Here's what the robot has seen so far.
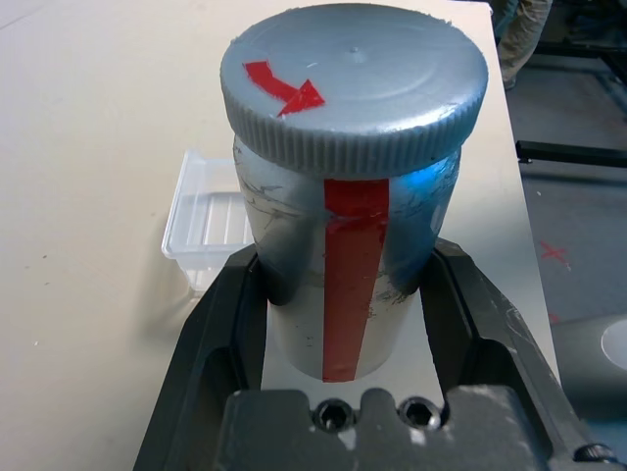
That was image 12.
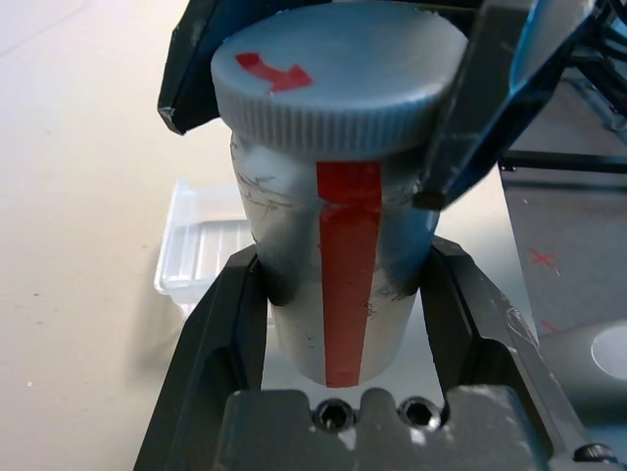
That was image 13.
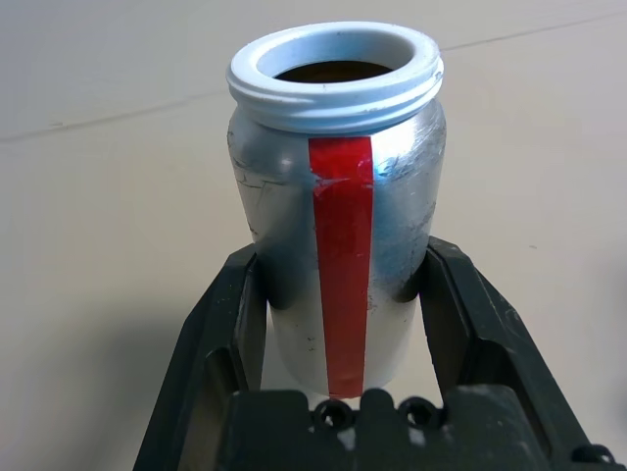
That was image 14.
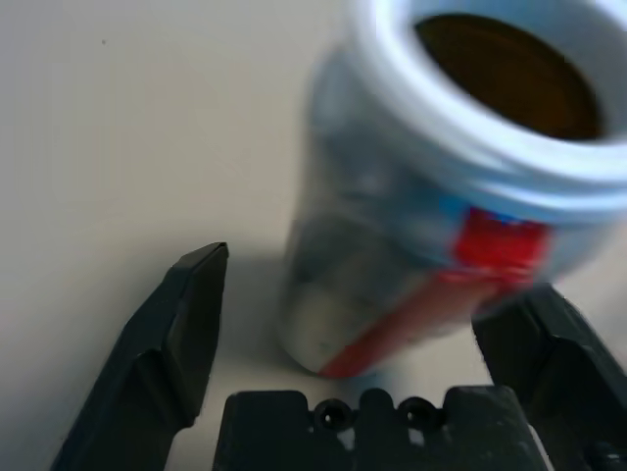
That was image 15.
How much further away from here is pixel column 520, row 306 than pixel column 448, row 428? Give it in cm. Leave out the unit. 2.5
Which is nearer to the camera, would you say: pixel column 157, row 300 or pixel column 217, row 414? pixel column 157, row 300
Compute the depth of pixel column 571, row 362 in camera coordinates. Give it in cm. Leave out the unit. 7.2
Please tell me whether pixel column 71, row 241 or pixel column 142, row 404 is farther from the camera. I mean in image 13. pixel column 71, row 241
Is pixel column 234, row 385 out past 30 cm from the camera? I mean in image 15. no
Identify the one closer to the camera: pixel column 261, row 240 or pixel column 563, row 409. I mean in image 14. pixel column 563, row 409
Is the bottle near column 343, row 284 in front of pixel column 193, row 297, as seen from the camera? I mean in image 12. yes
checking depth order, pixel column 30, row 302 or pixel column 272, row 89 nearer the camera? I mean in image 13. pixel column 272, row 89
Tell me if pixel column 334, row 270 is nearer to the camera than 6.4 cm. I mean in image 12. no
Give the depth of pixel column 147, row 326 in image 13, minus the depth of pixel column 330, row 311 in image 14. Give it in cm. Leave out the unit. 14.0
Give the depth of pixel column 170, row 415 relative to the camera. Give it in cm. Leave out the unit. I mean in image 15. 8.3
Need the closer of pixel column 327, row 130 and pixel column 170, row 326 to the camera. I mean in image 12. pixel column 327, row 130
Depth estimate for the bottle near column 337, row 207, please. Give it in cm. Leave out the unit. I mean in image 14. 7.9
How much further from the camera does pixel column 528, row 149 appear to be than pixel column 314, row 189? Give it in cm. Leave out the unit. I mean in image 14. 21.9
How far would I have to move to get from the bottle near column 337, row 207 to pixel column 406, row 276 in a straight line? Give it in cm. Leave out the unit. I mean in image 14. 3.3
